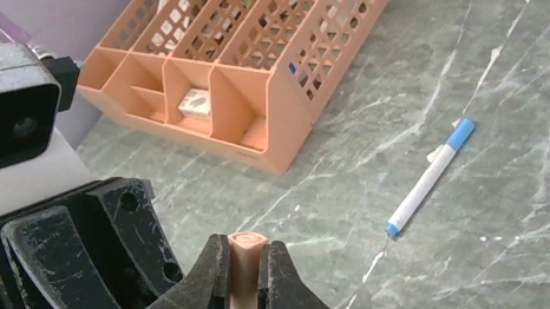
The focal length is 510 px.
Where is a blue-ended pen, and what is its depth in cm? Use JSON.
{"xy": [446, 152], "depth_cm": 44.0}
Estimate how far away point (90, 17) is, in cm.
72.7
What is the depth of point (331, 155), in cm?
51.1
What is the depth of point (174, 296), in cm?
10.0
